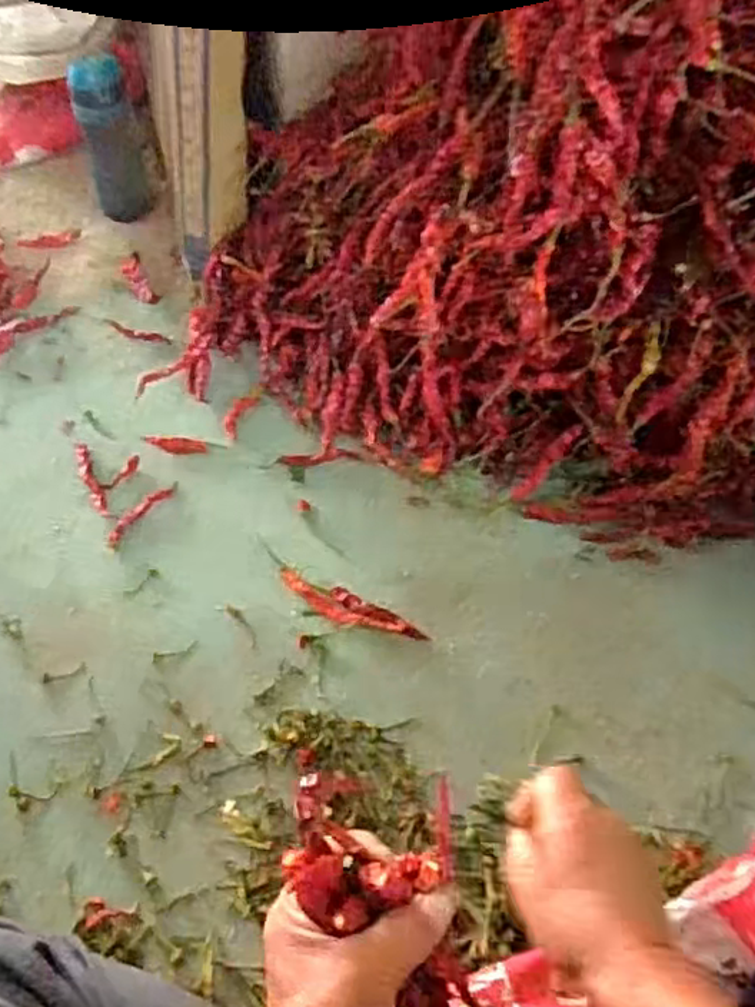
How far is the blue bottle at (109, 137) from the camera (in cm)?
111.7
